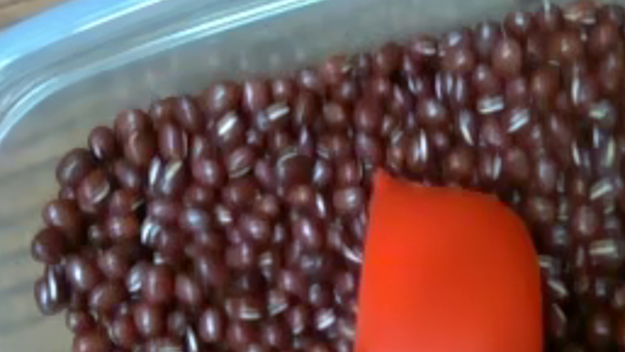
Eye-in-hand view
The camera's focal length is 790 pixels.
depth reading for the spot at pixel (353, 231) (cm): 15.1
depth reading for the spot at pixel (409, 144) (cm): 15.1
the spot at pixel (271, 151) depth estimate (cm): 15.9
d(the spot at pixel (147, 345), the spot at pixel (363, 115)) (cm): 6.4
